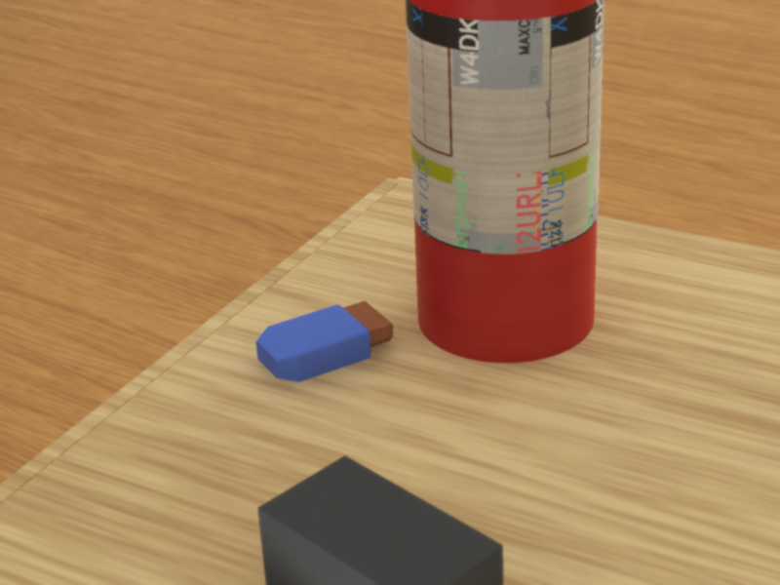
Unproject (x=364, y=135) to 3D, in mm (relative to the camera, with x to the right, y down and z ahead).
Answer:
(-62, -376, 3494)

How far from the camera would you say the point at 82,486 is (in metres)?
0.425

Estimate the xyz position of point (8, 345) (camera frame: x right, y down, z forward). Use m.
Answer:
(-0.704, 0.098, 2.697)

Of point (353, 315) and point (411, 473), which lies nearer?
point (411, 473)

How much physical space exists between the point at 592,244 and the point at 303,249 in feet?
0.408

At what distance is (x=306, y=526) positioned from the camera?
344mm

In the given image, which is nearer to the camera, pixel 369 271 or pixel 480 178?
pixel 480 178

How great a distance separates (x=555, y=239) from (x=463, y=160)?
0.040 m

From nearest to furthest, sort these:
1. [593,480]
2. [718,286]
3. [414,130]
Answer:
[593,480]
[414,130]
[718,286]

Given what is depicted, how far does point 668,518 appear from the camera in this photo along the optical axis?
400mm

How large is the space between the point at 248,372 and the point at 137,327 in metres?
2.302

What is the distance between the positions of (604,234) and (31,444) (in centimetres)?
200.0

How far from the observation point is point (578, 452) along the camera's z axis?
428mm

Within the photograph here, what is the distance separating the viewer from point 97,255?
9.840ft

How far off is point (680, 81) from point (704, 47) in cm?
26.5

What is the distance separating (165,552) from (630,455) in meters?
0.136

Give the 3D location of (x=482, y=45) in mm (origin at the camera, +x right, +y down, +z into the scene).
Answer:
(27, -71, 422)

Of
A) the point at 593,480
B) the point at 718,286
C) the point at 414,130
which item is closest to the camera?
the point at 593,480

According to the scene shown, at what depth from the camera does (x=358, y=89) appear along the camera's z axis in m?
3.758

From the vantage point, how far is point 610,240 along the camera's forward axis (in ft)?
1.790

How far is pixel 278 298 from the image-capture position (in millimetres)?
517

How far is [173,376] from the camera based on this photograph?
475 mm
